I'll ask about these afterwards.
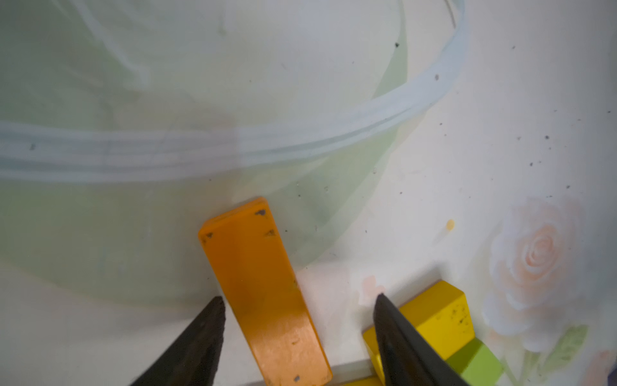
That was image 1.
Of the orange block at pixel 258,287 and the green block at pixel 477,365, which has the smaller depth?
The orange block.
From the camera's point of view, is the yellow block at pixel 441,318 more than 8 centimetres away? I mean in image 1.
Yes.
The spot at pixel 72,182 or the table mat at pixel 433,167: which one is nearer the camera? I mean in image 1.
The spot at pixel 72,182.
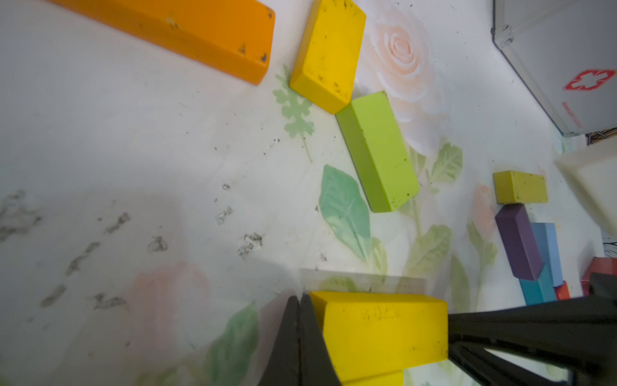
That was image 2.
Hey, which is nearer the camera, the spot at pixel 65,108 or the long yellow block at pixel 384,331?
The spot at pixel 65,108.
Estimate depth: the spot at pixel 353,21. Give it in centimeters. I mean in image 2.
Approx. 12.0 centimetres.
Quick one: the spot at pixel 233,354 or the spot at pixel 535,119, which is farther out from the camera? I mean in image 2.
The spot at pixel 535,119.
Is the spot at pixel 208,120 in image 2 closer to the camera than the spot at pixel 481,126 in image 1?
Yes.
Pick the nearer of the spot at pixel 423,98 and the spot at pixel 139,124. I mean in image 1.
The spot at pixel 139,124.
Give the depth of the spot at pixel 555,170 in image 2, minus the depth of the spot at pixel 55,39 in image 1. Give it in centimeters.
23.3 centimetres.
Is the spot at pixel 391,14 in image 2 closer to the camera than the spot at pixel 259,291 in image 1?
No.
